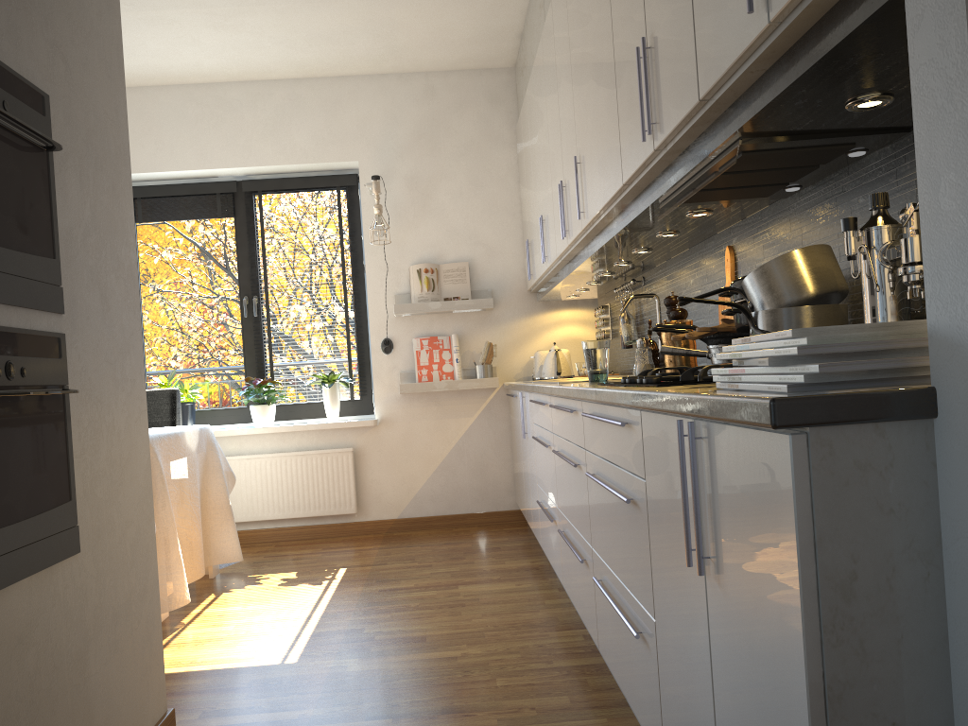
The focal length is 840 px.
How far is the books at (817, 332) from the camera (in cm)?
114.4
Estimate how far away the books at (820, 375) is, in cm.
111.3
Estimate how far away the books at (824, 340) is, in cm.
113.7
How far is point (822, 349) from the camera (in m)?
1.119
